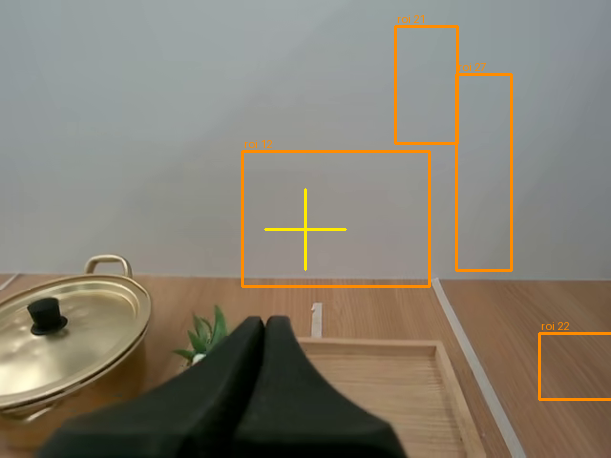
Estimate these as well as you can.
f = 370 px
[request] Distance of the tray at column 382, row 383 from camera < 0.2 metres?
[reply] No
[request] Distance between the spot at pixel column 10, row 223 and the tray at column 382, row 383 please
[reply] 0.539 metres
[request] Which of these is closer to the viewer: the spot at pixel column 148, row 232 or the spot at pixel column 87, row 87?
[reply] The spot at pixel column 87, row 87
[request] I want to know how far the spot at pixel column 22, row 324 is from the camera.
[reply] 0.334 metres
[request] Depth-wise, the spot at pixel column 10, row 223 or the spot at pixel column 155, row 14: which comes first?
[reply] The spot at pixel column 155, row 14
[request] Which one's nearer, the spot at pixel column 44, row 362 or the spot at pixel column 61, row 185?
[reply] The spot at pixel column 44, row 362
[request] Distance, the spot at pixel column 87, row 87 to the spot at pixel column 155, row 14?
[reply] 0.119 metres
